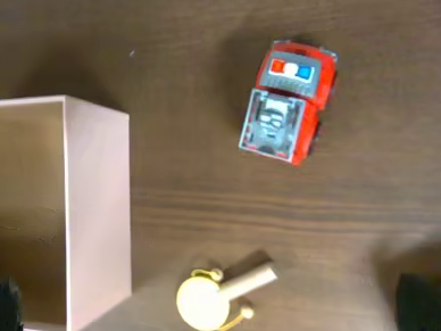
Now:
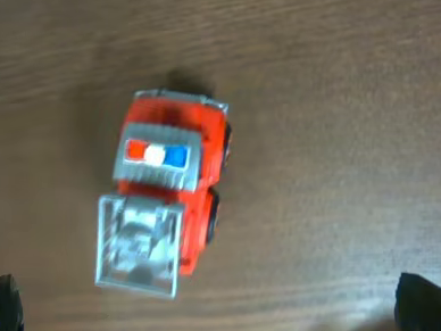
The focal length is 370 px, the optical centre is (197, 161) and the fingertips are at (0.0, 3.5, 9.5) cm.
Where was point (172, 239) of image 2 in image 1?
[292, 127]
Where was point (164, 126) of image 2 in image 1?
[297, 55]
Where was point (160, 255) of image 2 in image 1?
[282, 139]
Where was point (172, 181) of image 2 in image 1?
[298, 88]
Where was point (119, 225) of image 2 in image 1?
[260, 111]
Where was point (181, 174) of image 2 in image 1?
[305, 85]
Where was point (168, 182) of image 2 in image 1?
[296, 89]
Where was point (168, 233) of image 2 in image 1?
[290, 123]
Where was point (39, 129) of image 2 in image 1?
[194, 68]
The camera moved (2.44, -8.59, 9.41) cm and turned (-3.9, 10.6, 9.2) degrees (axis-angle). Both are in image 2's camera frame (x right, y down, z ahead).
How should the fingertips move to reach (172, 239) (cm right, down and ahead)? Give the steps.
Same point in image 1: (292, 127)
Lens distortion: small
Corrected for the turn = (292, 127) rotated by (3.9, -10.6, -9.2) degrees = (214, 94)
Parallax in y = 94 - 239 = -145 px
Pixels from centre = 94 - 161 = -67 px
Depth = (focal length * move down - pixels from centre * move ahead) / parallax = (370 * (-8.59) - (-67) * 9.41) / (-145) = (-3178.3 - (-630.47)) / (-145) = -2547.83 / (-145) = 17.6 cm
Right of the camera = (x - centre x) * depth / focal length = (172 - 197) * 17.6 / 370 = -1.2 cm
Down from the camera = (y - centre y) * depth / focal length = (239 - 161) * 17.6 / 370 = 3.7 cm
Offset = (right, down, depth) - fingertips = (-1.2, 3.7, 17.6) - (0.0, 3.5, 9.5) = (-1.2, 0.2, 8.1) cm
Is that point where the fingertips would close? no
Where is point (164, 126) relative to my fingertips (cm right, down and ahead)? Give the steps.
Same point in image 1: (297, 55)
Lens distortion: small
Corrected for the turn = (297, 55) rotated by (3.9, -10.6, -9.2) degrees = (208, 21)
Parallax in y = 21 - 126 = -105 px
Pixels from centre = 21 - 161 = -140 px
Depth = (focal length * move down - pixels from centre * move ahead) / parallax = (370 * (-8.59) - (-140) * 9.41) / (-105) = (-3178.3 - (-1317.4)) / (-105) = -1860.9 / (-105) = 17.7 cm
Right of the camera = (x - centre x) * depth / focal length = (164 - 197) * 17.7 / 370 = -1.6 cm
Down from the camera = (y - centre y) * depth / focal length = (126 - 161) * 17.7 / 370 = -1.7 cm
Offset = (right, down, depth) - fingertips = (-1.6, -1.7, 17.7) - (0.0, 3.5, 9.5) = (-1.6, -5.2, 8.2) cm
Is that point where the fingertips would close? no
